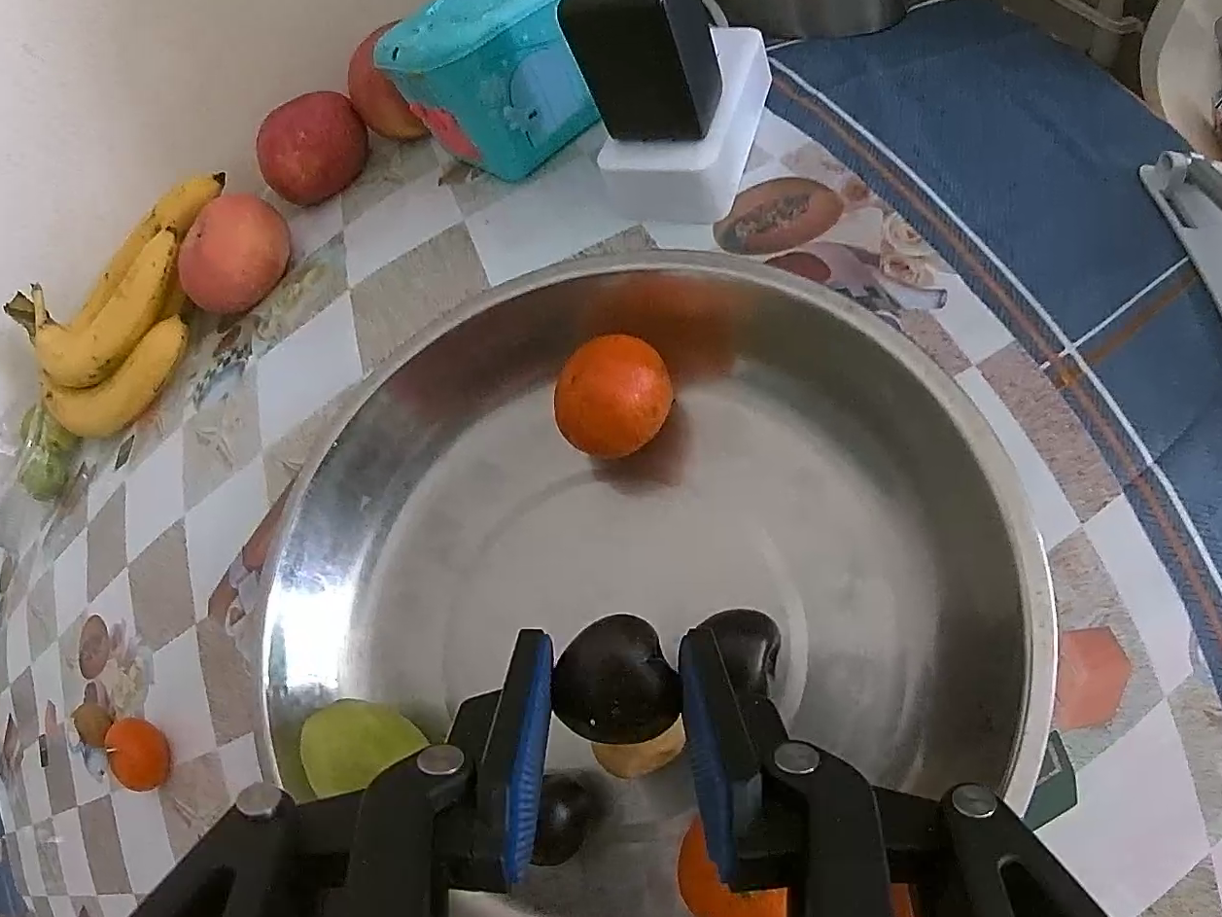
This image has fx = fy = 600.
Q1. Someone says the orange at (612, 396) is farther from the camera than the dark plum. Are they right?
A1. yes

Q2. If you spun the picture half a turn, which of the orange at (612, 396) or the dark plum would sit higher in the frame?
A2. the dark plum

